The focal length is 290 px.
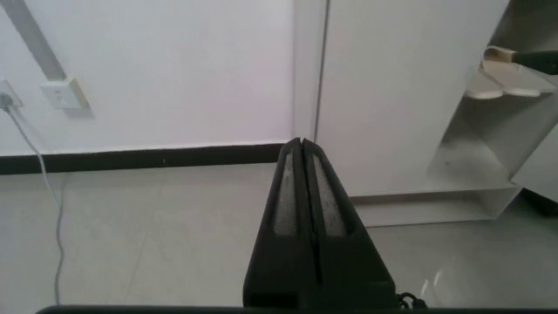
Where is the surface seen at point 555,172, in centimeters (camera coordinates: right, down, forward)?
(51.5, 2.3, 52.1)

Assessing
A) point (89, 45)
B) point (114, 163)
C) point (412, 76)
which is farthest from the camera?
point (114, 163)

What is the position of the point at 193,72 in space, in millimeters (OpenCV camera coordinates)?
(-184, -191, 624)

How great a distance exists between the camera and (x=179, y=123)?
0.702m

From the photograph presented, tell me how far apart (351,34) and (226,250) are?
1.608ft

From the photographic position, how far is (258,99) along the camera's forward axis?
676 millimetres

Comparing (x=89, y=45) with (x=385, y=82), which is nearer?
(x=385, y=82)

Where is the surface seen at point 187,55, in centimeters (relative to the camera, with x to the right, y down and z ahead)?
(-19.1, -22.0, 59.9)

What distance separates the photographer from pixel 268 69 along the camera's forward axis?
0.630 m

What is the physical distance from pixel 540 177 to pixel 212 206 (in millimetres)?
689

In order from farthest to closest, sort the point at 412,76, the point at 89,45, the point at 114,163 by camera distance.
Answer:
the point at 114,163, the point at 89,45, the point at 412,76

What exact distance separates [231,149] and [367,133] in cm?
39.3

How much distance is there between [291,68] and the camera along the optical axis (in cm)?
63.1

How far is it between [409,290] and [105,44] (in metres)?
0.790

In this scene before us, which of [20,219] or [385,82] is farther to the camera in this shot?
[20,219]

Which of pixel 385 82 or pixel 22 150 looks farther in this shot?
pixel 22 150

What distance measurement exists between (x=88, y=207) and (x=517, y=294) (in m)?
0.967

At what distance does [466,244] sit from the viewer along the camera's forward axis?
636mm

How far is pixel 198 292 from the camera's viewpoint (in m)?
0.563

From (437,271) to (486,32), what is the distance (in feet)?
1.527

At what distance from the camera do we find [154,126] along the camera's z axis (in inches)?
27.64

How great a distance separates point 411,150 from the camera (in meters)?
0.499

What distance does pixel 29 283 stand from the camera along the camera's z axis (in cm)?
57.8
